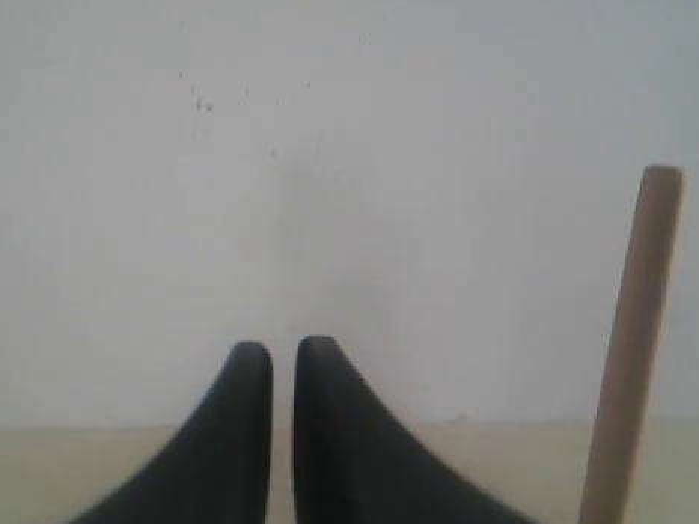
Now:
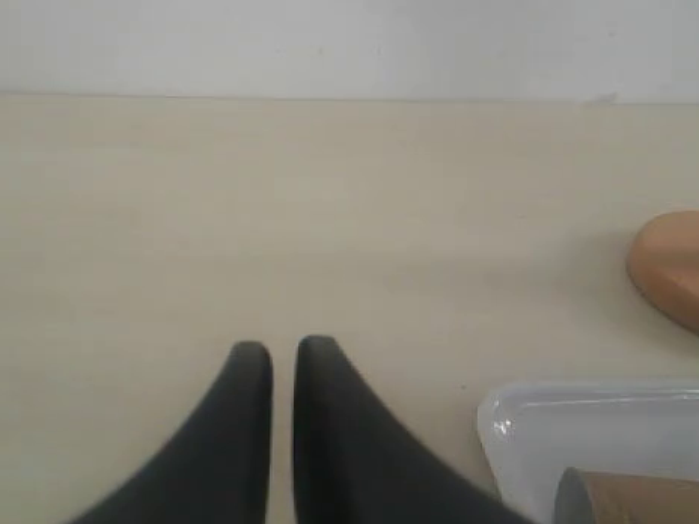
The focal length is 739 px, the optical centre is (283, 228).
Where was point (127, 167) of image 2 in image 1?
[1, 521]
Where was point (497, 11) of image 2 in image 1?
[351, 347]
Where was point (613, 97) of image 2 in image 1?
[459, 416]
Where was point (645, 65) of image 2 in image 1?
[480, 388]
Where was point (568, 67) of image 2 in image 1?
[416, 391]
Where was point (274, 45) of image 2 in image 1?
[154, 381]
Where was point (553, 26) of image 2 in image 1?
[399, 358]
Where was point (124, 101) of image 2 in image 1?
[4, 440]
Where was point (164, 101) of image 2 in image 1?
[45, 438]
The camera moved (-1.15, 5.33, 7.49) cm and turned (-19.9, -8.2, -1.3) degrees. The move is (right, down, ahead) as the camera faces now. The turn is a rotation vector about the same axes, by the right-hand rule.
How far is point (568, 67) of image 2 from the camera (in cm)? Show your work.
In image 1: (416, 391)
Lens distortion: small
Without the rotation = (416, 391) rotated by (19.9, 8.2, 1.3) degrees = (526, 136)
Shift in y = 136 - 67 = 69 px
Pixels from centre = 136 - 228 = -92 px
Depth = (focal length * move down - pixels from centre * move ahead) / shift = (739 * 5.33 - (-92) * 7.49) / 69 = (3938.87 - (-689.08)) / 69 = 4627.95 / 69 = 67.1 cm
